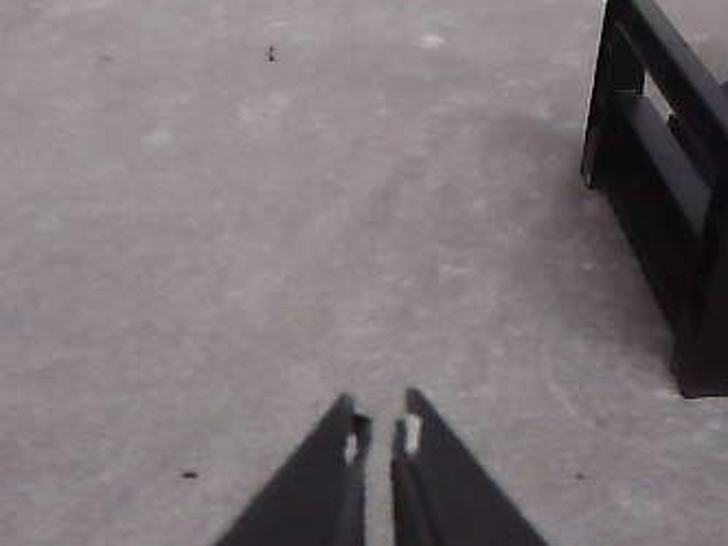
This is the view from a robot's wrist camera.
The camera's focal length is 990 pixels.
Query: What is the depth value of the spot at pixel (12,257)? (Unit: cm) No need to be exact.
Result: 33 cm
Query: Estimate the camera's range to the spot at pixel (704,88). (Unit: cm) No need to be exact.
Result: 27 cm
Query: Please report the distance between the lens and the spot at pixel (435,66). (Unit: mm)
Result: 446 mm
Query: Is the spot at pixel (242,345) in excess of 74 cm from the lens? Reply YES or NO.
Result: NO
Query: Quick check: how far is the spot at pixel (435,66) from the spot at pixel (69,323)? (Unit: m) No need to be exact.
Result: 0.21 m
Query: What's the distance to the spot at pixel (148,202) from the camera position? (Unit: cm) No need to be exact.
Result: 36 cm
